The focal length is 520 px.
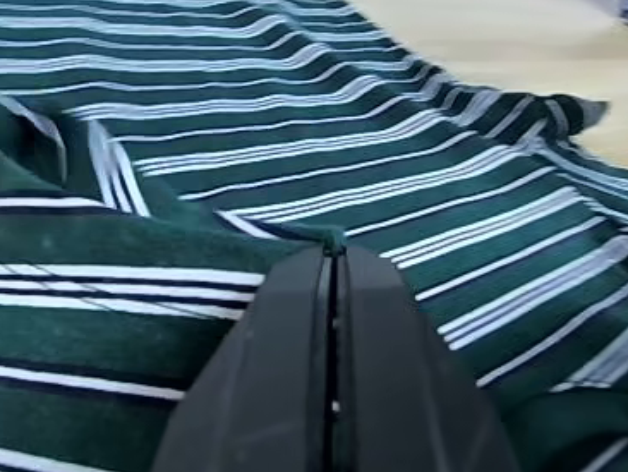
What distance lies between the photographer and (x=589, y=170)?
28.4 cm

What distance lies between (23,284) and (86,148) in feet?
0.18

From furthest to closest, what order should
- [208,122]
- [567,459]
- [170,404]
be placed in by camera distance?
[208,122], [567,459], [170,404]

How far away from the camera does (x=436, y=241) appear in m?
0.20

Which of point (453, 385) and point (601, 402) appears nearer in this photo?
point (453, 385)

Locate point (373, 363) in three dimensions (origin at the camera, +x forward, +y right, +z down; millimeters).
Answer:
(67, 8, 16)

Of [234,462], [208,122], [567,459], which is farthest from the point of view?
[208,122]

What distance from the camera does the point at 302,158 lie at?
0.22 metres

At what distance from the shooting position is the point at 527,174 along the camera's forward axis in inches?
10.24

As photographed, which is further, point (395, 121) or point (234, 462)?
point (395, 121)

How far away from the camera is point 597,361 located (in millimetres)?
187

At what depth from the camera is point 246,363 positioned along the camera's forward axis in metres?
0.07

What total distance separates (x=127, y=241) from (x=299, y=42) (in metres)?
0.19

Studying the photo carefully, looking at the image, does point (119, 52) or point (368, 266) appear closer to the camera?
point (368, 266)

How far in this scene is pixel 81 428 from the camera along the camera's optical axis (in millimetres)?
107

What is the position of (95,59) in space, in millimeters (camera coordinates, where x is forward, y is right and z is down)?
(219, -94, -76)

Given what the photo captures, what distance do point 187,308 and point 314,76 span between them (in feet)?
0.58

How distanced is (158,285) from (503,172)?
189mm

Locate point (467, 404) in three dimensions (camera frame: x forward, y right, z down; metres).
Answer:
(0.063, 0.018, 0.020)

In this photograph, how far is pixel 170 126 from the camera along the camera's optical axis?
0.672ft

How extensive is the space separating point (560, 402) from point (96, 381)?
14.1cm

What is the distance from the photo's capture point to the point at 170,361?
4.62 inches

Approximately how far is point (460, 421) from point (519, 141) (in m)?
0.25
